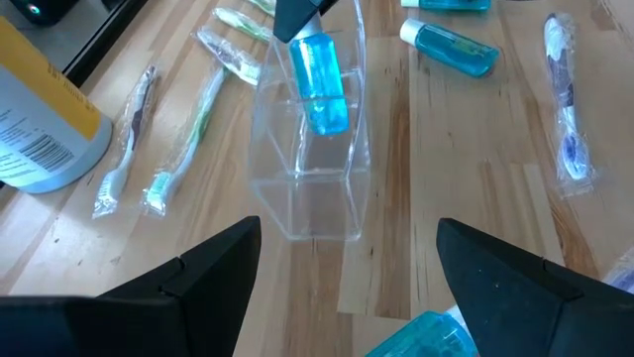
Operator: If a scanner swept across the photo starting from its right edge, which would it reach first, the blue bottle located at (463, 54) or the toothbrush located at (113, 183)?
Robot: The blue bottle.
Operator: Reading the objects left to right like words in a sentence, does the toothbrush located at (113, 183) come after or before the blue bottle located at (463, 54)?
Robot: Before.
